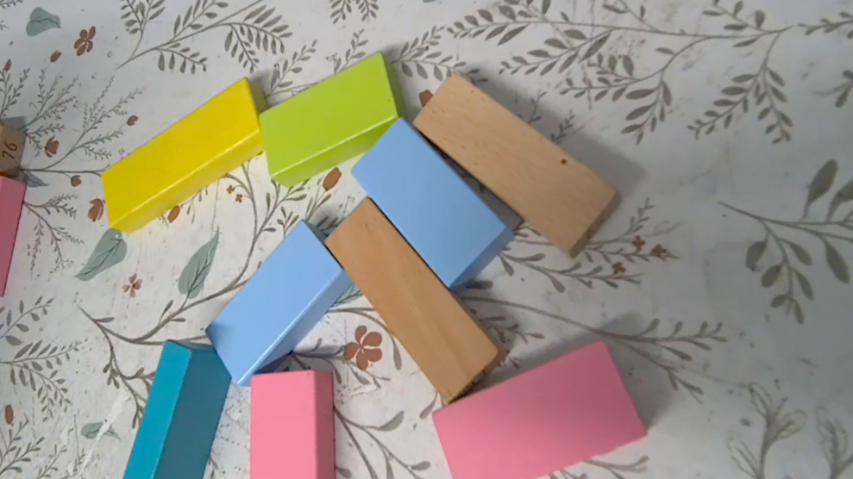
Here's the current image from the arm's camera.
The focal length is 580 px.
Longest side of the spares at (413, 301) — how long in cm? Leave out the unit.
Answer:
7.6
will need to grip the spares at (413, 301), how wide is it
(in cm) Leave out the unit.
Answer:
2.4
